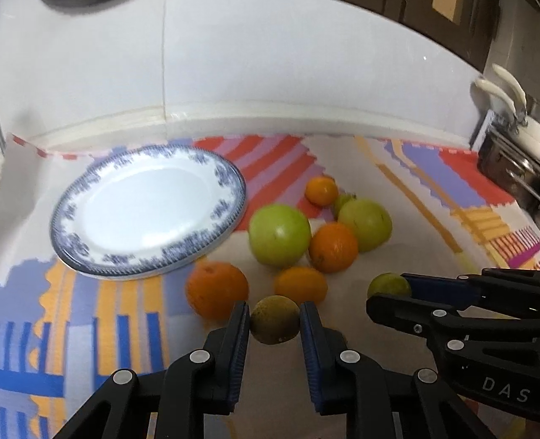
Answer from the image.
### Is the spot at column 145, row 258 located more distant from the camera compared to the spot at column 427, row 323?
yes

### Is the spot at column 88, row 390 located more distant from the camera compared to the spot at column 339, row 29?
no

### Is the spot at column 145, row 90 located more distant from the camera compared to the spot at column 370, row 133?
no

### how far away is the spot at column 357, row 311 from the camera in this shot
185mm

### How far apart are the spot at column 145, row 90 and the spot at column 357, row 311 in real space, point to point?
370mm

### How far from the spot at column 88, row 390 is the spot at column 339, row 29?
497mm

